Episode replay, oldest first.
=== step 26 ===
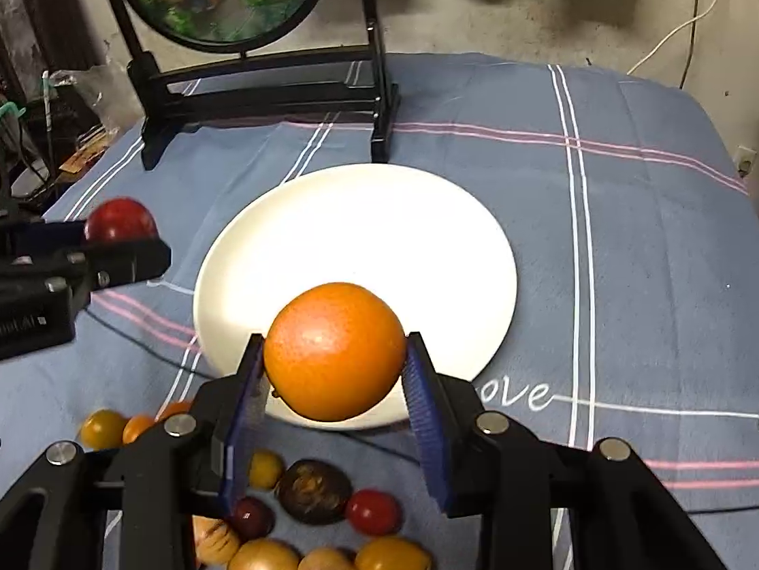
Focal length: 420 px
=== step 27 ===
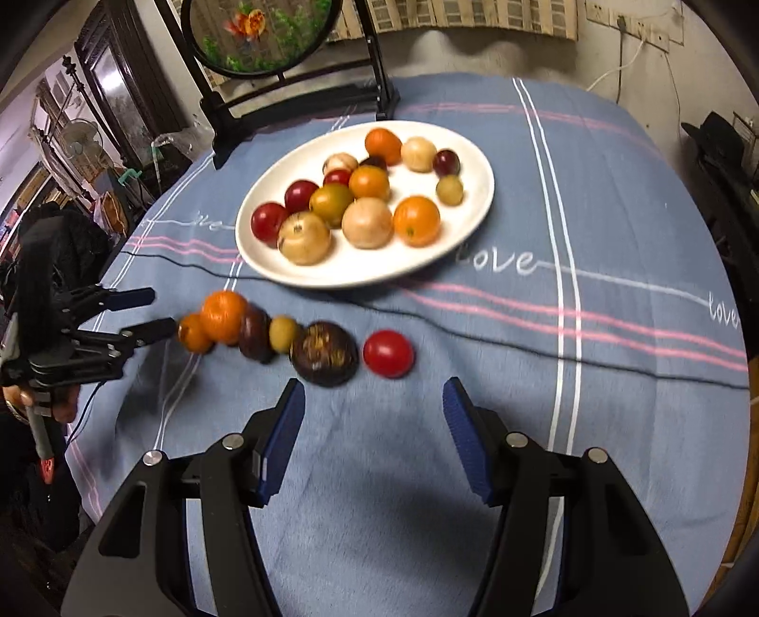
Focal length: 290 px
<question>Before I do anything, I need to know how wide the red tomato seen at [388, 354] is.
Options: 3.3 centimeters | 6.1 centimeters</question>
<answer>3.3 centimeters</answer>
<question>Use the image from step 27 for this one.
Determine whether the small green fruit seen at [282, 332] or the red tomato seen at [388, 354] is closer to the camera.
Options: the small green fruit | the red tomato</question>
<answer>the red tomato</answer>
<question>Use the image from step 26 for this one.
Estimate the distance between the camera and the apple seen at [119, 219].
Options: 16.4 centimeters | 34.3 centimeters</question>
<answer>16.4 centimeters</answer>
